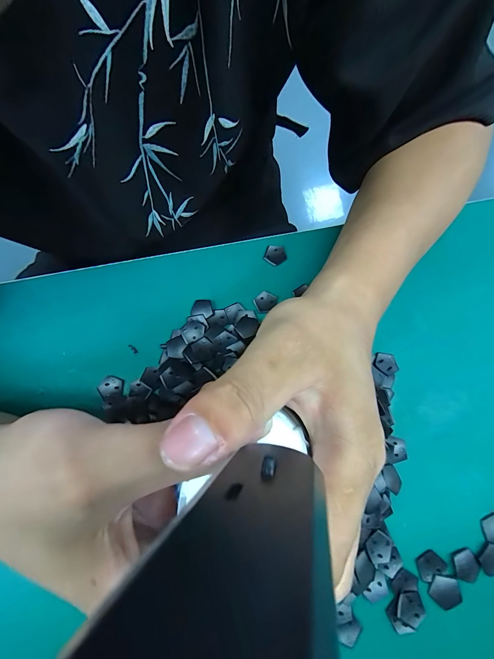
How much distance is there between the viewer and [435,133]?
0.712 feet

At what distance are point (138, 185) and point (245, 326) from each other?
0.461 ft

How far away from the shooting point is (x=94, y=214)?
0.242 meters

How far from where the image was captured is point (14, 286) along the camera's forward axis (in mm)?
277

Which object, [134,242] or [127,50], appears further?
[134,242]

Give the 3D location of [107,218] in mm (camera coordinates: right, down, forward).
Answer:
(-113, -90, 248)

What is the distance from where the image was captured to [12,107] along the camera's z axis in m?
0.151

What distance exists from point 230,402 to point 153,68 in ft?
0.654

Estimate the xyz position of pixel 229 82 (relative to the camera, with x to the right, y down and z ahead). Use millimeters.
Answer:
(-11, -149, 185)

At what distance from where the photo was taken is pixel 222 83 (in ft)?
0.598

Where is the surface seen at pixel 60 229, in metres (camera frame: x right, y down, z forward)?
(-0.164, -0.088, 0.270)

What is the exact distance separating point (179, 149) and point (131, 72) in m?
0.053

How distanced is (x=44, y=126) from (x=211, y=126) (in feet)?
0.326

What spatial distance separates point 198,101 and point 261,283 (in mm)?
133

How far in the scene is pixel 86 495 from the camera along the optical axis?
0.089 m

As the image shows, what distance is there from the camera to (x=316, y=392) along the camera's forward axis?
12.1 cm

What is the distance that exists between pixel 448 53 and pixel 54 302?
33.5cm

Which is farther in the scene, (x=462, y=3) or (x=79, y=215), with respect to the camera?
(x=79, y=215)

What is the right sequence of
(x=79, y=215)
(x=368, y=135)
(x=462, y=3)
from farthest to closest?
1. (x=79, y=215)
2. (x=368, y=135)
3. (x=462, y=3)

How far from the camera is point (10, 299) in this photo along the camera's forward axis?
272 mm

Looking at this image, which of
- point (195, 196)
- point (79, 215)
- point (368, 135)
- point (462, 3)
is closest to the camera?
point (462, 3)

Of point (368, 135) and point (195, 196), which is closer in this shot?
point (368, 135)

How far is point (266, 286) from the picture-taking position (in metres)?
0.263
